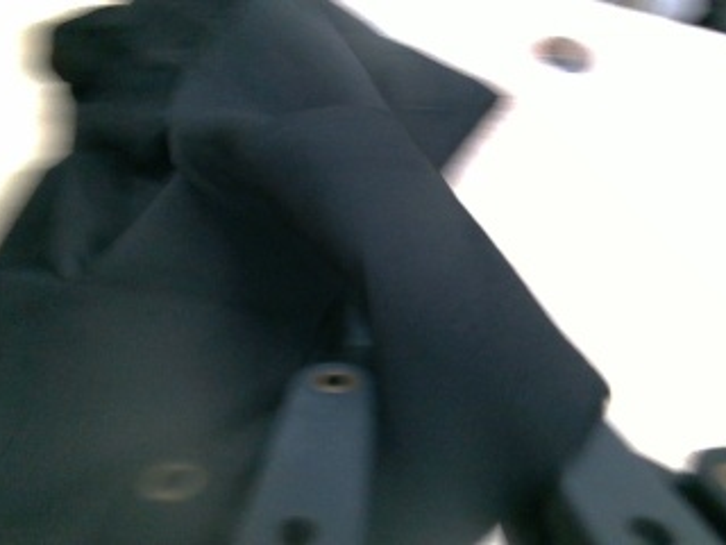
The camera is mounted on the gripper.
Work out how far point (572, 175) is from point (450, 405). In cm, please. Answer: 24.6 cm
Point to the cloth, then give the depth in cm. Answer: (223, 228), 18.9 cm
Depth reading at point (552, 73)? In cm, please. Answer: 33.6 cm
